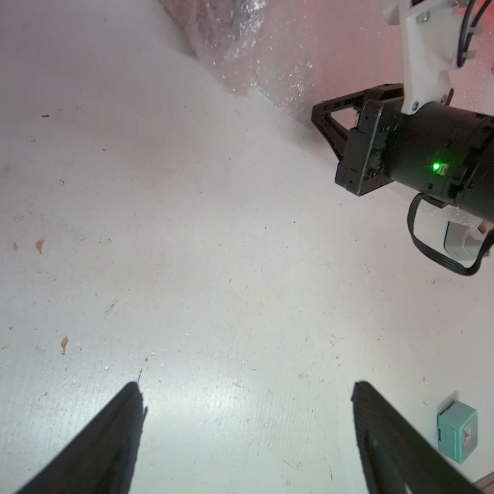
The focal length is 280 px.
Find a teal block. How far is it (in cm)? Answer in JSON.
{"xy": [457, 422], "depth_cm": 40.7}
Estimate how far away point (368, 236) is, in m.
0.34
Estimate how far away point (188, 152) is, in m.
0.22
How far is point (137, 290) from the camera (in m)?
0.20
